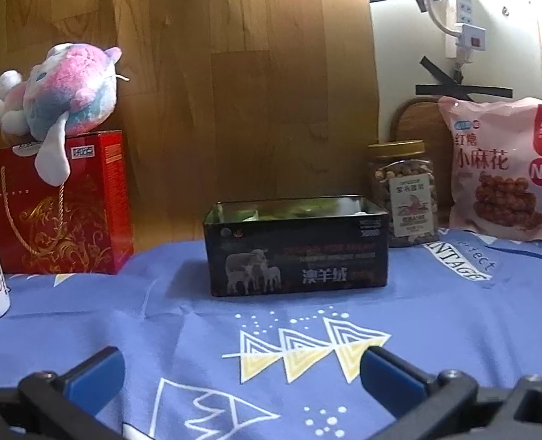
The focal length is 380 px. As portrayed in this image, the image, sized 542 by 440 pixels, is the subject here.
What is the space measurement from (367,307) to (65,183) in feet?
1.303

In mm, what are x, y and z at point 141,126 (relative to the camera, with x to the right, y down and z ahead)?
(-200, -150, 551)

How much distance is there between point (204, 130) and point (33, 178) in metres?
0.264

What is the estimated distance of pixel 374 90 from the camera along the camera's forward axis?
57.1cm

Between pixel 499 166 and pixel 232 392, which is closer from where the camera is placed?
pixel 232 392

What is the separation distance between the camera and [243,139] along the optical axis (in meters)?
0.575

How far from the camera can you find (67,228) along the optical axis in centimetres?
45.5

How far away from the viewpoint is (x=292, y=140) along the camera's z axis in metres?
0.583

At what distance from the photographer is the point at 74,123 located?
1.388ft

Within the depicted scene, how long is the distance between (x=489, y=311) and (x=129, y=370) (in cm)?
33.9

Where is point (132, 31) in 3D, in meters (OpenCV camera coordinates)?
(-0.208, -0.302, 0.507)

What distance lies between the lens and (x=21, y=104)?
16.40 inches

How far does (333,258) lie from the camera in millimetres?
396

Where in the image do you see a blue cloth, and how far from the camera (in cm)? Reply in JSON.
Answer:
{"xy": [465, 320], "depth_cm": 31.7}

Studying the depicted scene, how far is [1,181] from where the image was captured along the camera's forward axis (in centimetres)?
42.7

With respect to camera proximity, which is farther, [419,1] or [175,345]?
[419,1]

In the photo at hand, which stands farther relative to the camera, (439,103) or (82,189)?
(439,103)

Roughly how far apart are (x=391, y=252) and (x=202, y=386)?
0.339m
